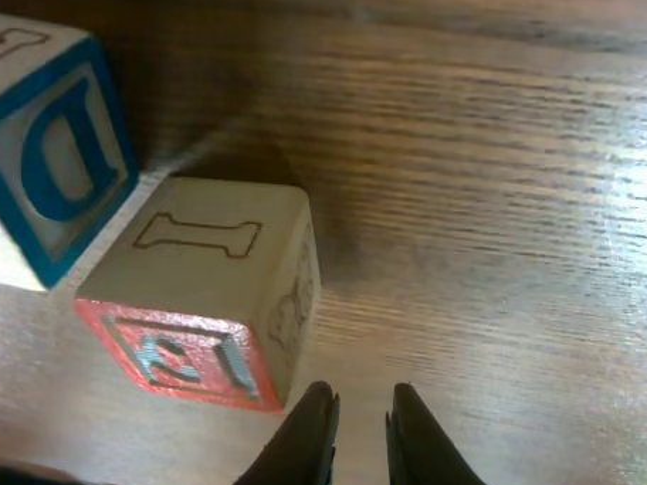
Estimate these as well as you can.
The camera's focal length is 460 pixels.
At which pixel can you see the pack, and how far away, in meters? The camera can't see the pack from here.
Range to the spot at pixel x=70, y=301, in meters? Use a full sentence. From the lens, the spot at pixel x=70, y=301 is about 0.138 meters away.
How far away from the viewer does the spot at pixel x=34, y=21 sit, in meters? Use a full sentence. From the viewpoint of this photo, the spot at pixel x=34, y=21 is 0.074 meters away.
